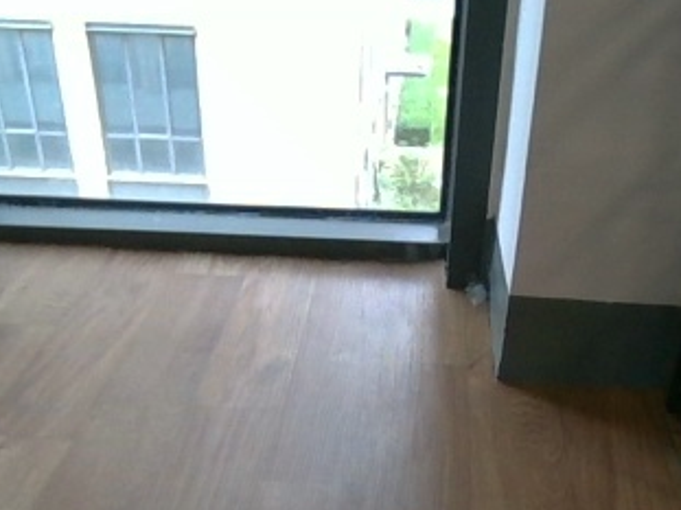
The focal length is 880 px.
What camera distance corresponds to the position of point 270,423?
0.994 m

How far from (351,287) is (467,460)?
447 millimetres

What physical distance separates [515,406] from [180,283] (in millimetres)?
570

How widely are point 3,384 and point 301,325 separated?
388 millimetres

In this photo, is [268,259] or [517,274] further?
[268,259]

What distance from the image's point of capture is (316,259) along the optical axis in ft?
4.722

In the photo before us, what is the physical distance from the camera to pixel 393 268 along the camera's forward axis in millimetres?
1384

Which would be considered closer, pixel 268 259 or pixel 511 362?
pixel 511 362

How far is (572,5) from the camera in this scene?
87.3 cm

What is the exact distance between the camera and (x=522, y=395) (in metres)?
1.044

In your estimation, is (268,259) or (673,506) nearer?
(673,506)

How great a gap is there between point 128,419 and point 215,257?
18.10 inches

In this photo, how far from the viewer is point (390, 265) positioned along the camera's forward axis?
139.1 centimetres

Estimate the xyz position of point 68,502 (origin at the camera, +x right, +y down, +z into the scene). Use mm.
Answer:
(-276, 251, 876)

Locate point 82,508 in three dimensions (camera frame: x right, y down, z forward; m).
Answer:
(-0.260, 0.255, 0.865)

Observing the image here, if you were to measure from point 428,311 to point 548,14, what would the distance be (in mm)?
486

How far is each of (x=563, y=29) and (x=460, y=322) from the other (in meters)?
0.459

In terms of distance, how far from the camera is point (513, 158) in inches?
43.22

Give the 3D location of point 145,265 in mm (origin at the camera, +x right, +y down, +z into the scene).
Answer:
(-306, 20, 1405)

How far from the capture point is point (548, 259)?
100.1 centimetres

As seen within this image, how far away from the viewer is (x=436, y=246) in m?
1.436
